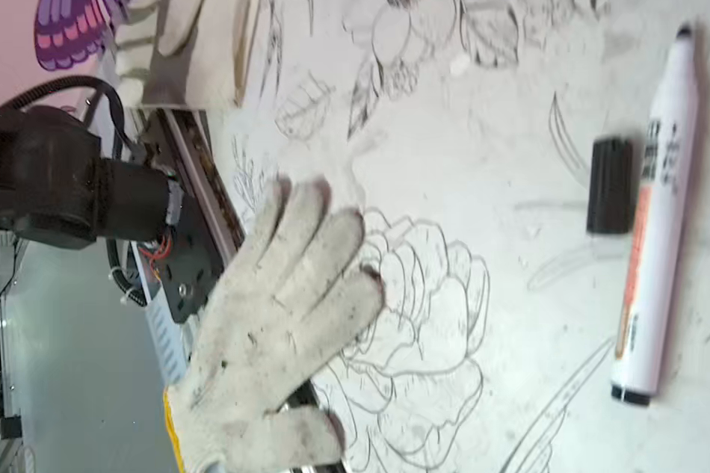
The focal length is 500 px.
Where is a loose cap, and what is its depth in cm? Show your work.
Position in the image: (610, 185)
Edges: (610, 234), (617, 134)
Apparent size = √((617 − 610)² + (234 − 134)²) = 100 px
Physical size ≈ 3.5 cm
Depth = focal length × physical size / apparent size = 500 × 3.5 / 100 = 17.5 cm
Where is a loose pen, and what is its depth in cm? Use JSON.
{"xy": [655, 217], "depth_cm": 17.6}
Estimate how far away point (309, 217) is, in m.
0.319
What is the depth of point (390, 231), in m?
0.276
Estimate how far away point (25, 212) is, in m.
0.339
